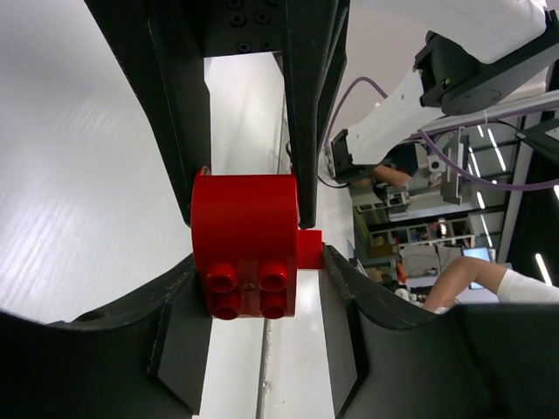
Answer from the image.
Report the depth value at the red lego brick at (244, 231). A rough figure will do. 0.10 m.
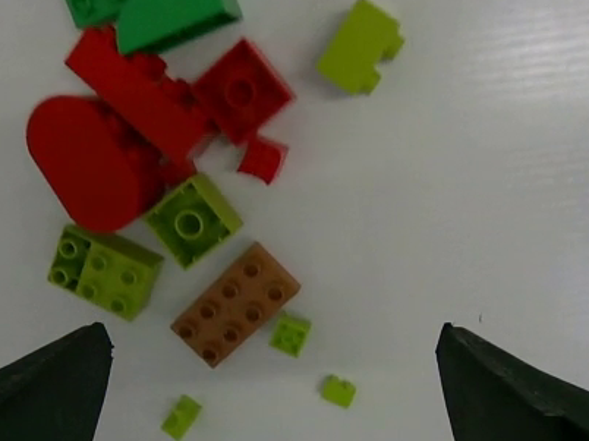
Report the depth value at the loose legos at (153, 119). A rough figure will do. 0.24 m.
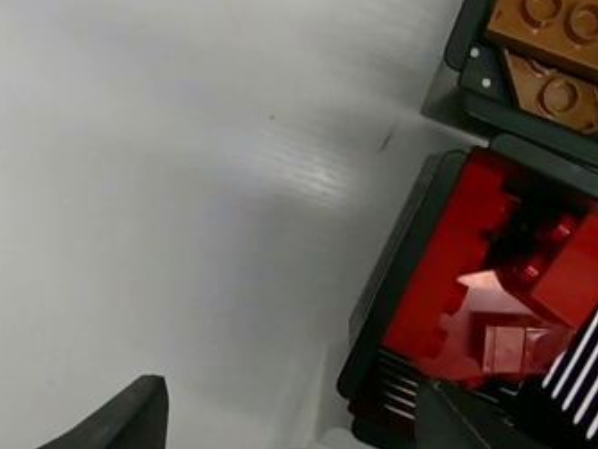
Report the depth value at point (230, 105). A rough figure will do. 0.28 m.
